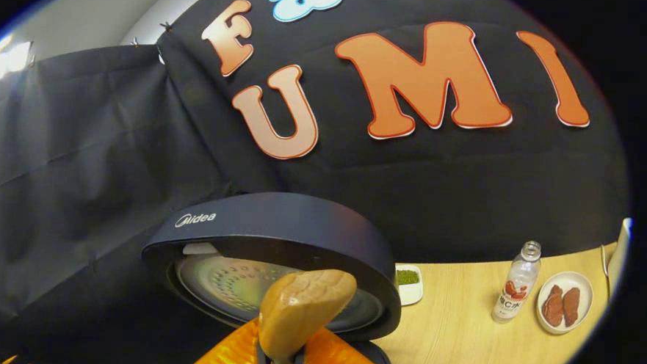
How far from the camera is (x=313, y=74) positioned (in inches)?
22.49

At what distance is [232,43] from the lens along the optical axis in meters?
0.614

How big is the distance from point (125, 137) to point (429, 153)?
0.934m

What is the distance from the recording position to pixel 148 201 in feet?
2.060

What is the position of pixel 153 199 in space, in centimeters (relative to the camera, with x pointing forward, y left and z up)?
(64.1, 56.8, -5.1)

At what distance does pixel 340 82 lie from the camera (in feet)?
1.813

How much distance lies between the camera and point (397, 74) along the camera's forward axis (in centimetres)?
48.3

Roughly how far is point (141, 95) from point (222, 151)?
432 millimetres

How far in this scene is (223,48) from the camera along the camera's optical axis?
0.637 meters

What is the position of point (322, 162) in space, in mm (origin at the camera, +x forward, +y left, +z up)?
(676, 1, 63)

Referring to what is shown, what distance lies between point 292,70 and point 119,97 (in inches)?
25.42

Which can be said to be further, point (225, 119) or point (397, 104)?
point (225, 119)

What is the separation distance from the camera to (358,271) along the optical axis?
0.359ft

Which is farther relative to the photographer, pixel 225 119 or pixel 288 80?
pixel 225 119

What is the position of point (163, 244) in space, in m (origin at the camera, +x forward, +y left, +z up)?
(0.114, 0.096, -0.041)

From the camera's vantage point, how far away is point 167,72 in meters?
0.744

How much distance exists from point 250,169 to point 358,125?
40.9cm

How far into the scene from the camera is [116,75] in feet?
1.795

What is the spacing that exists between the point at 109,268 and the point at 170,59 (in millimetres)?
974

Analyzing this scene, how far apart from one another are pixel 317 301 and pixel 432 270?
1.984ft

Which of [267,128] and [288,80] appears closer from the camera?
[288,80]
